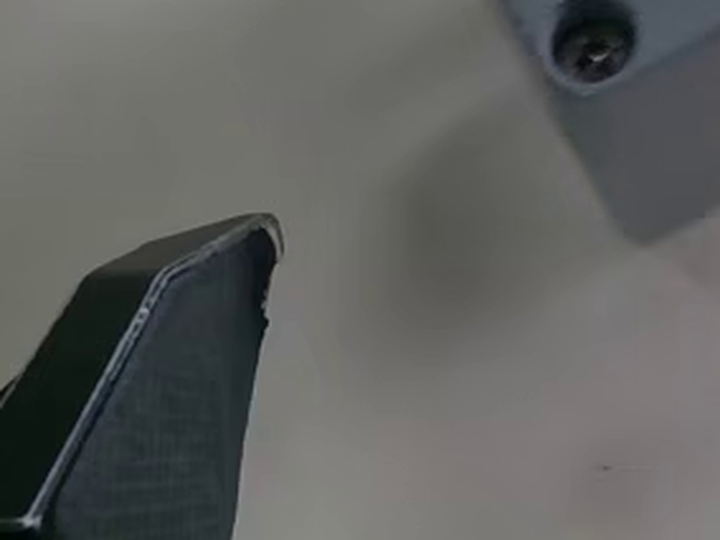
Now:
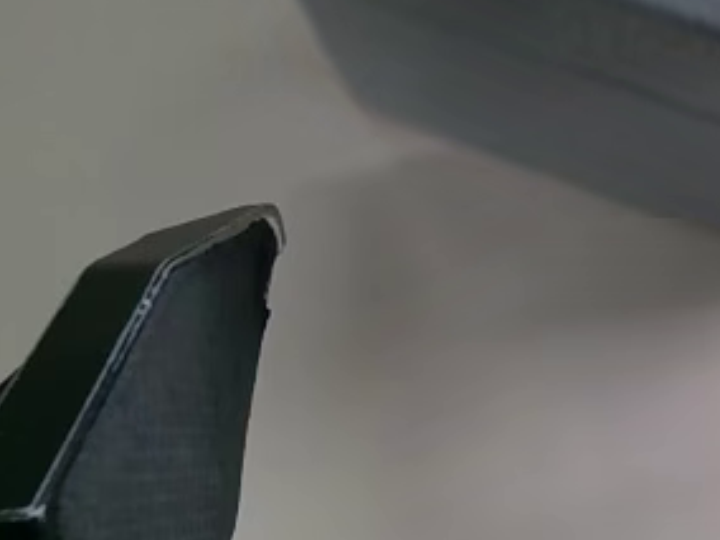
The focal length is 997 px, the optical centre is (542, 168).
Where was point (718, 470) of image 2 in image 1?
out of view
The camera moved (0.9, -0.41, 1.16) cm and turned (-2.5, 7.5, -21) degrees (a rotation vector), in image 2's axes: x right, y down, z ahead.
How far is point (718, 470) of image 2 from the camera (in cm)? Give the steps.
Same point in image 1: out of view, so can't triangulate
Estimated depth ≈ 11.4 cm
